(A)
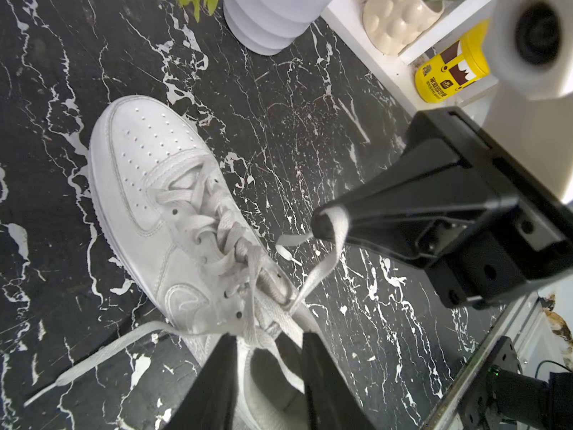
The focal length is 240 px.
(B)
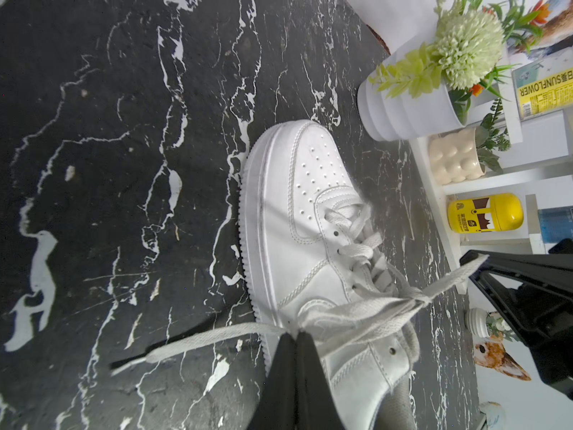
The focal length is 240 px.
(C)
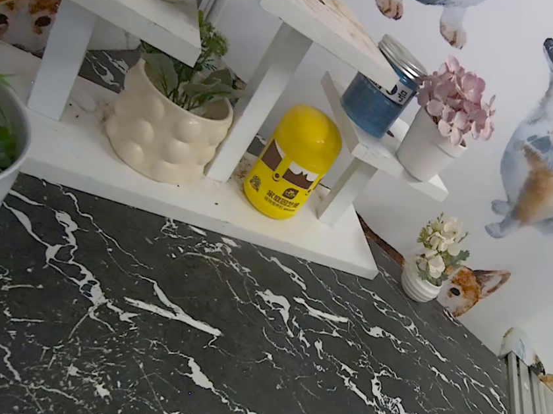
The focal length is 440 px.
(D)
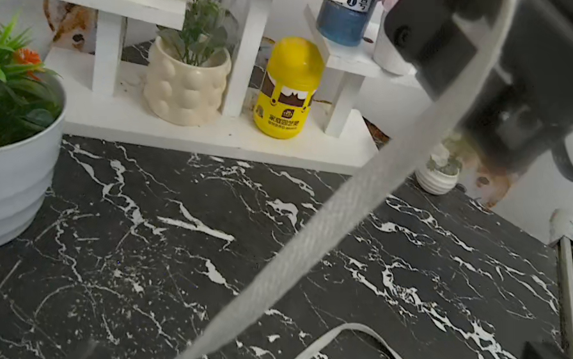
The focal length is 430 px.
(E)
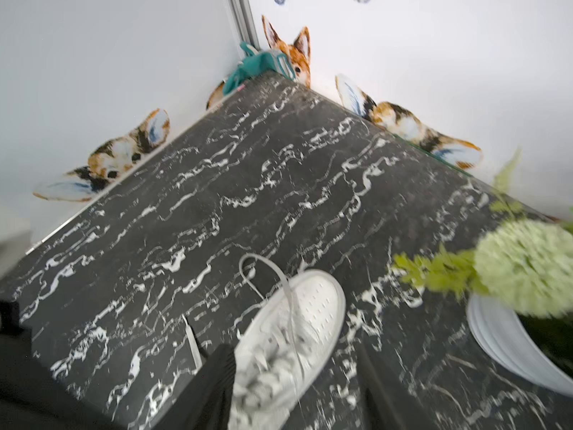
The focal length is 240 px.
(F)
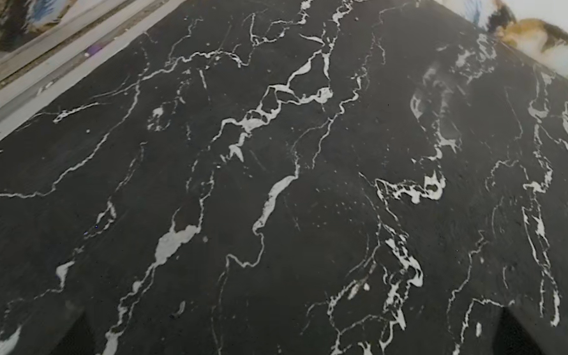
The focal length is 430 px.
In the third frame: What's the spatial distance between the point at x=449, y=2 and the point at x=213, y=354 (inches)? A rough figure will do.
21 in
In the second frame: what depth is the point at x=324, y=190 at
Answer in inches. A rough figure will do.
7 in
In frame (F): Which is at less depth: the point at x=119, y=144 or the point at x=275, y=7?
the point at x=119, y=144
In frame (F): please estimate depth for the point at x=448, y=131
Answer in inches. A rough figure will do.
14 in
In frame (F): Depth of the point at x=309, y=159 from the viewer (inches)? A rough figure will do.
12 in
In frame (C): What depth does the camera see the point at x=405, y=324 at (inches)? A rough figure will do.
23 in
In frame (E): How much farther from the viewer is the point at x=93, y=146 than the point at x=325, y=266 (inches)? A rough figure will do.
7 in
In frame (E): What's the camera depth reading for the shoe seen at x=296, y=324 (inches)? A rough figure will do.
10 in
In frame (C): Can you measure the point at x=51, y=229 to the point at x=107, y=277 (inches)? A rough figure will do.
2 in
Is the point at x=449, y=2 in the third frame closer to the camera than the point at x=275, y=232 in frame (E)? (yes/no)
no
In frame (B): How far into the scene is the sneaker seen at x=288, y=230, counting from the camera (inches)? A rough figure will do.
7 in
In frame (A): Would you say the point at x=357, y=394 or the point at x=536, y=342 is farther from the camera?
the point at x=536, y=342
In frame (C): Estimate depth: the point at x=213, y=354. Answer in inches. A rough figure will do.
16 in
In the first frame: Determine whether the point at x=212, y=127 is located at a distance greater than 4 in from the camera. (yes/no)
yes
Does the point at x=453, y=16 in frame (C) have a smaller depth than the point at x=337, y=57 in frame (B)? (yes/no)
no
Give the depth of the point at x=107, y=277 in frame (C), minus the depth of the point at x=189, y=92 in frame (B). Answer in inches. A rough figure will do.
9 in
